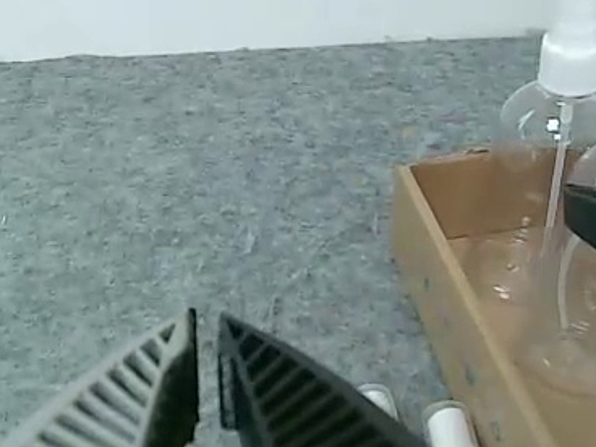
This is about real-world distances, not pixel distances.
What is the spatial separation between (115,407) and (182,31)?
424 millimetres

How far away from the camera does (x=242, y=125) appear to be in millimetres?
435

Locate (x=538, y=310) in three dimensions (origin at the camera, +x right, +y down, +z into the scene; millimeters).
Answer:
(105, 38, 326)

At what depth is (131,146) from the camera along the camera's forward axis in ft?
1.383

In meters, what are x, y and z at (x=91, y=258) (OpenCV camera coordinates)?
(-0.101, 0.017, 0.354)

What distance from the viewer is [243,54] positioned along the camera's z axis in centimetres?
49.8

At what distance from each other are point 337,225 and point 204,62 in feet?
0.598

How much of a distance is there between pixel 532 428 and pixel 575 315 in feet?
0.316

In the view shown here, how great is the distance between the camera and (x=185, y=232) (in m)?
0.367

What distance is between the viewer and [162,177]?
40.0 centimetres

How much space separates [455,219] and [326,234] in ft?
0.209

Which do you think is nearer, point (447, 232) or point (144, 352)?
point (144, 352)

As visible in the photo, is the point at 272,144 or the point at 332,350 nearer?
the point at 332,350

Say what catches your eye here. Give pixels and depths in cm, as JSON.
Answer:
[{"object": "box", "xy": [475, 345], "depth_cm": 26.2}]

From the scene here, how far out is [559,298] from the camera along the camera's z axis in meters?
0.315

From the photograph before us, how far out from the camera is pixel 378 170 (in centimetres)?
40.4

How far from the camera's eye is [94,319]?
32.6cm
